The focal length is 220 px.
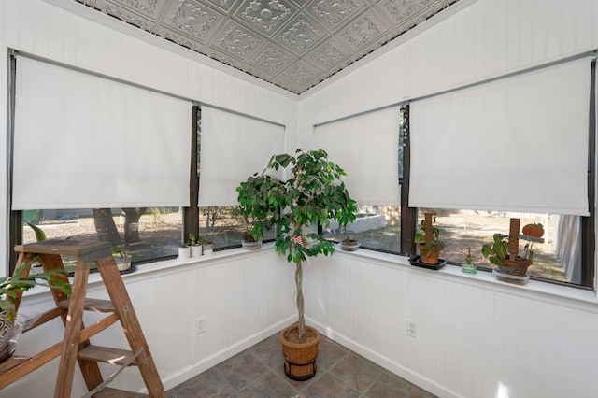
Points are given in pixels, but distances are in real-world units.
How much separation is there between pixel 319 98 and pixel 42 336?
2.93m

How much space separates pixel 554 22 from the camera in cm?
129

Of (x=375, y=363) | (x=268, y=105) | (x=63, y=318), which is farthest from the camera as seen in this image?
(x=268, y=105)

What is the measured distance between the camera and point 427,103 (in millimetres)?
1795

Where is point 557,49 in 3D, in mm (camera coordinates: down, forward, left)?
(-859, 1284, -1479)

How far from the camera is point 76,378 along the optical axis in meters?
1.42

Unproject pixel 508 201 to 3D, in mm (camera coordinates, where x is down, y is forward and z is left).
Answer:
(15, 1441, -1348)

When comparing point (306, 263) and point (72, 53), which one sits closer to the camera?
point (72, 53)

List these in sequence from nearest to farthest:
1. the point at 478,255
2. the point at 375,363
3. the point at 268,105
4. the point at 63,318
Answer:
the point at 63,318 < the point at 478,255 < the point at 375,363 < the point at 268,105

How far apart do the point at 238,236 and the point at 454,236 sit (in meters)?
1.99

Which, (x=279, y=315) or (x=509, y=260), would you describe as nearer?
(x=509, y=260)

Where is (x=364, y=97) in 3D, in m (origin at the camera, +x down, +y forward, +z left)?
(-0.98, 2.16, -0.63)

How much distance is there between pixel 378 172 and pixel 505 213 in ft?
3.10

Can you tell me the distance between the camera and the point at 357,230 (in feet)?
7.84

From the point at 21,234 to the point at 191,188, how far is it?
103 cm

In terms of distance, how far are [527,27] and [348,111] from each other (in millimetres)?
1283

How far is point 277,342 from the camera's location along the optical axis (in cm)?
234

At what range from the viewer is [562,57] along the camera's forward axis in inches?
50.0

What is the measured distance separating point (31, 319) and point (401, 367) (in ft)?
7.89

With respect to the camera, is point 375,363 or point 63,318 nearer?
point 63,318

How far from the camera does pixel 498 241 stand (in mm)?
1510

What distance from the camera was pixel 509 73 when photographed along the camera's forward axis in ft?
4.66

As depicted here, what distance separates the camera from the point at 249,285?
2.29 metres
